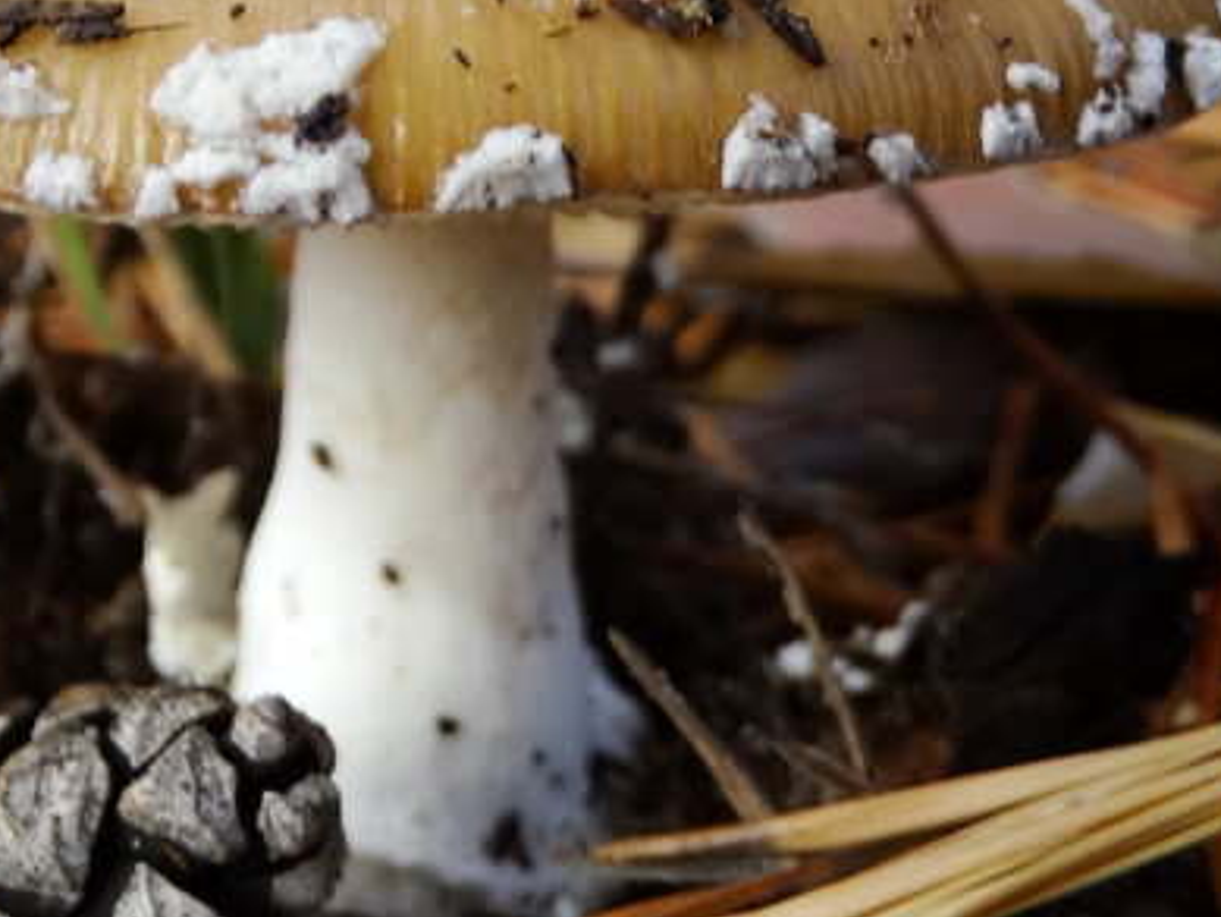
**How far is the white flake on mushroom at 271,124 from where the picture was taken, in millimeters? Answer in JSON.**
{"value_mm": 108}

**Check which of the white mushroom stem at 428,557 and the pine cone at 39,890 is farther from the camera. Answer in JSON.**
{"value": "white mushroom stem"}

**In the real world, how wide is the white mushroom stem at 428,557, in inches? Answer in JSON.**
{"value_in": 0.7}

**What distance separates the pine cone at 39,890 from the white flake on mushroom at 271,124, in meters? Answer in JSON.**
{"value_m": 0.041}

